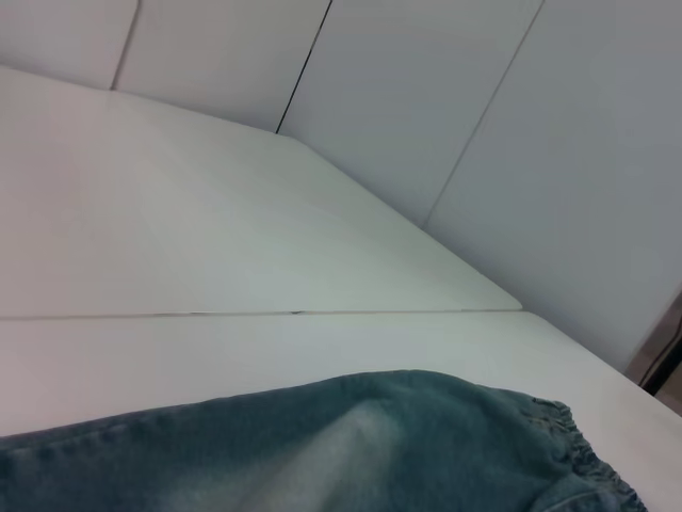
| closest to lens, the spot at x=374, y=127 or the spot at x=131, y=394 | The spot at x=131, y=394 |
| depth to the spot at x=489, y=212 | 103.8 centimeters |
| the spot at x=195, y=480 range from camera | 34.7 centimeters |
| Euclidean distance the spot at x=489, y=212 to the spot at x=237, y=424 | 73.9 centimeters |
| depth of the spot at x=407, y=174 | 113.7 centimeters |
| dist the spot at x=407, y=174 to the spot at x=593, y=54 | 34.3 centimeters |
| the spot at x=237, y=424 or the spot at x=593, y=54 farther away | The spot at x=593, y=54 |
